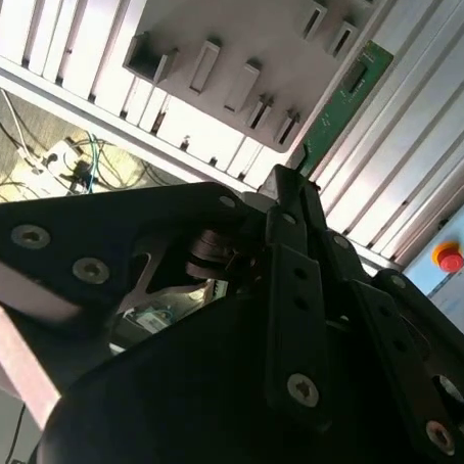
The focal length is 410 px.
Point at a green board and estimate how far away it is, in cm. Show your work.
Location: (367, 70)
Edge pixels: (299, 169), (381, 48)
Size in pixels = √((381 - 299)² + (169 - 48)²) = 146 px
Real size ≈ 5.7 cm
Distance from the camera = focal length · real size / size in pixels = 410 · 5.7 / 146 = 16.0 cm
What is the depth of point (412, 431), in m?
0.07
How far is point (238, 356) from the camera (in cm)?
7.5
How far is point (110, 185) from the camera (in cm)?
147.7
